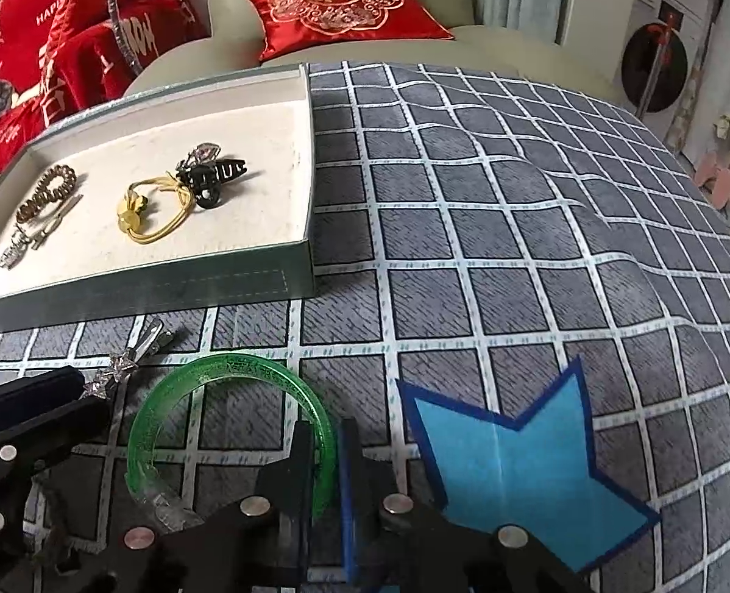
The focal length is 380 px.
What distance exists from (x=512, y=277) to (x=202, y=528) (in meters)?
0.164

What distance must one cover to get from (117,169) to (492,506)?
0.313 m

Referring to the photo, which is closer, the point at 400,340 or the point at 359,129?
the point at 400,340

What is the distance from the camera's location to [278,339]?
151 millimetres

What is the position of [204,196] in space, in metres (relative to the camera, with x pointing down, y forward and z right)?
(-0.059, 0.194, -0.089)

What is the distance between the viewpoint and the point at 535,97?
0.314 m

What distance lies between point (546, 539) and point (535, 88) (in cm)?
40.5

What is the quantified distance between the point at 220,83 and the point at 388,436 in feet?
0.938

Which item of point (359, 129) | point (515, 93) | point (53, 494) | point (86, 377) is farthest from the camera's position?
point (515, 93)

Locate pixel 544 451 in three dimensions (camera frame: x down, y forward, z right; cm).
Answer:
(5.7, 12.5, 7.2)

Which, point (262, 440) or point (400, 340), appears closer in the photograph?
point (262, 440)

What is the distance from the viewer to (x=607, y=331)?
0.158 meters

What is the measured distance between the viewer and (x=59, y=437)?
0.302ft

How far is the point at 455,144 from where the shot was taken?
23.6 centimetres

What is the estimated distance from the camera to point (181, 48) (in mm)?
612

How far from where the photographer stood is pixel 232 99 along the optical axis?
265mm

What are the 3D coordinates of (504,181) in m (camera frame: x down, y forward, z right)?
(-0.073, 0.217, 0.088)

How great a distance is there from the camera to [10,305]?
129 millimetres

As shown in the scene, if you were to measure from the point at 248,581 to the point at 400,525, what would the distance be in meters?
0.034

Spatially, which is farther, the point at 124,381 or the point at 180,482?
the point at 124,381

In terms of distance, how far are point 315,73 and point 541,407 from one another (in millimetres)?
343

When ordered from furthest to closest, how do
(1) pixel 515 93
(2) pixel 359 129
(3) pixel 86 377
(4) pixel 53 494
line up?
(1) pixel 515 93 → (2) pixel 359 129 → (3) pixel 86 377 → (4) pixel 53 494

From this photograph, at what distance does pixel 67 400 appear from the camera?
0.388 ft
